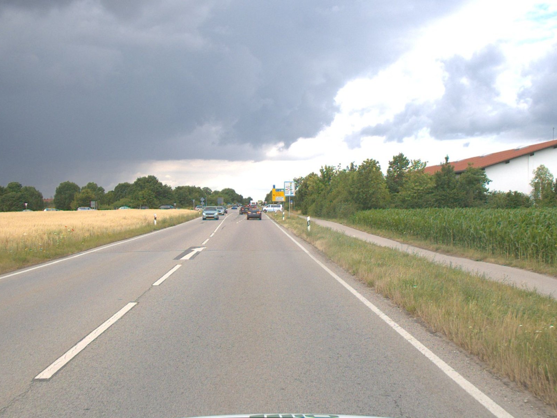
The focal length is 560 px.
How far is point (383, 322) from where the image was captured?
303 inches

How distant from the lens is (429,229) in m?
29.3

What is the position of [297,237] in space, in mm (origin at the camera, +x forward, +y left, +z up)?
(28954, -966, -1373)

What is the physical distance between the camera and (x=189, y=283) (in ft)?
37.3

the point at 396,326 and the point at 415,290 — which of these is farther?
the point at 415,290

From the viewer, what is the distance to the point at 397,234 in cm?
3469

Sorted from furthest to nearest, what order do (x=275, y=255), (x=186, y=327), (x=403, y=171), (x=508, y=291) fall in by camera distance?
1. (x=403, y=171)
2. (x=275, y=255)
3. (x=508, y=291)
4. (x=186, y=327)

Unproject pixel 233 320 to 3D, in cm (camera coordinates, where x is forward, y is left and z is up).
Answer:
(763, 61, -144)

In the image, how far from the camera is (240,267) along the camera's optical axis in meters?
14.3

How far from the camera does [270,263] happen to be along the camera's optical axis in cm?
1547

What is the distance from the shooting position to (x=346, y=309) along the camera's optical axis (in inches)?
338

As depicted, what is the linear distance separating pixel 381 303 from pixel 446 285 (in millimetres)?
1134

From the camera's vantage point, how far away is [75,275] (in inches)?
513

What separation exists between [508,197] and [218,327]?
205ft

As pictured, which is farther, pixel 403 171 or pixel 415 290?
pixel 403 171

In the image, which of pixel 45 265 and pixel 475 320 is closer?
pixel 475 320

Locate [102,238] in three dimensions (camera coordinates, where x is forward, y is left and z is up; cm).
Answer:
(2581, 813, -130)

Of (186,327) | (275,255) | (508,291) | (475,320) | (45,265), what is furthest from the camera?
(275,255)

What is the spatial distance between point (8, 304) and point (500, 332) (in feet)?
23.9

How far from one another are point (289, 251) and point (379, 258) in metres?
5.20

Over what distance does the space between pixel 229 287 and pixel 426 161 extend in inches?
2193

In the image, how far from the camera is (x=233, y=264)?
600 inches

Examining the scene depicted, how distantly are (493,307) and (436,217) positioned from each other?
78.5 ft
